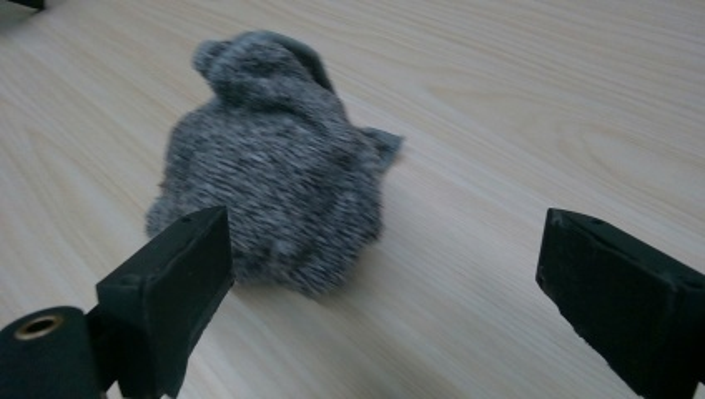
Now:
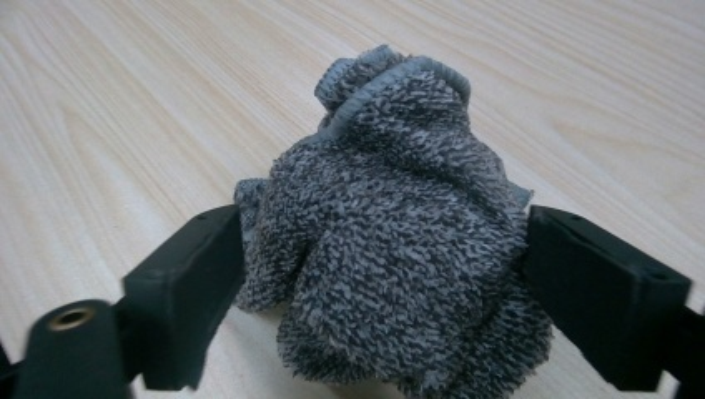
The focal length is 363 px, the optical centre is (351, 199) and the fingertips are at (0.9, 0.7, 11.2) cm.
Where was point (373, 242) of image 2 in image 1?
[227, 152]
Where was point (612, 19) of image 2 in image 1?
[478, 5]
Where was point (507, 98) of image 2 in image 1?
[391, 74]
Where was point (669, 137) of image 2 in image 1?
[520, 85]
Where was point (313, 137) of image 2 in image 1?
[205, 105]
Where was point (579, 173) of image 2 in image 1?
[448, 121]
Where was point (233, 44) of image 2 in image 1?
[169, 64]
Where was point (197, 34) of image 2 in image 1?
[139, 60]
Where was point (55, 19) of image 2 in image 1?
[22, 65]
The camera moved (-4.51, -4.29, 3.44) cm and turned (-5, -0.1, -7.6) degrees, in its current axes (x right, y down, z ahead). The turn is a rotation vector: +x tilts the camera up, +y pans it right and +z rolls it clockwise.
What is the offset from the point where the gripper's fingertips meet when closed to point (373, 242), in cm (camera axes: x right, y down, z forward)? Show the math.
In image 1: (227, 152)
Lens distortion: small
Without the rotation = (227, 152) rotated by (5, 0.1, 7.6) degrees = (235, 103)
Disparity in y = 103 - 242 = -139 px
Pixels from centre = 103 - 199 = -96 px
Depth = (focal length * move down - pixels from centre * move ahead) / disparity = (363 * (-4.29) - (-96) * 3.44) / (-139) = (-1557.27 - (-330.24)) / (-139) = -1227.03 / (-139) = 8.8 cm
Right of the camera = (x - centre x) * depth / focal length = (373 - 351) * 8.8 / 363 = 0.5 cm
Down from the camera = (y - centre y) * depth / focal length = (242 - 199) * 8.8 / 363 = 1.0 cm
Offset = (right, down, depth) - fingertips = (0.5, 1.0, 8.8) - (0.9, 0.7, 11.2) = (-0.4, 0.3, -2.4) cm
If I closed now, would that point be between the fingertips? yes
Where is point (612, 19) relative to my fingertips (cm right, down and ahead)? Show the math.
In image 1: (478, 5)
Lens distortion: small
Without the rotation = (478, 5) rotated by (5, 0.1, 7.6) degrees = (513, -18)
Disparity in x = 513 - 612 = -99 px
Pixels from centre = 513 - 351 = 162 px
Depth = (focal length * move right - pixels from centre * move ahead) / disparity = (363 * (-4.51) - 162 * 3.44) / (-99) = (-1637.13 - 557.28) / (-99) = -2194.41 / (-99) = 22.2 cm
Right of the camera: about 16.1 cm
Down from the camera: about -11.2 cm
Offset = (right, down, depth) - fingertips = (16.1, -11.2, 22.2) - (0.9, 0.7, 11.2) = (15.2, -11.9, 11.0) cm
If I closed now, would that point be between the fingertips? no
